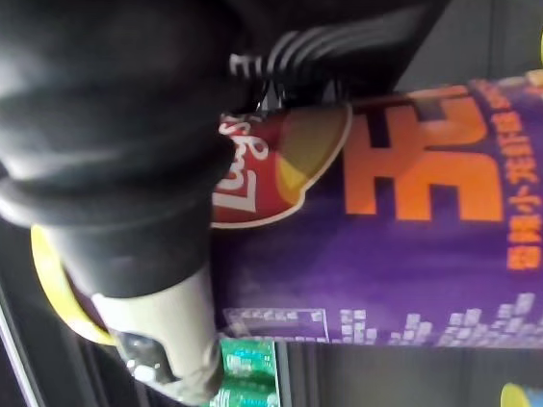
Pixel (x=346, y=48) is at a depth of 7.3 centimetres.
Along the camera's viewing axis, pixel (x=380, y=276) is 7.2 centimetres out.
Pixel (x=342, y=184) appears at a camera distance of 7.6 centimetres.
The range from the camera to pixel (x=435, y=102) is 8.5 centimetres.
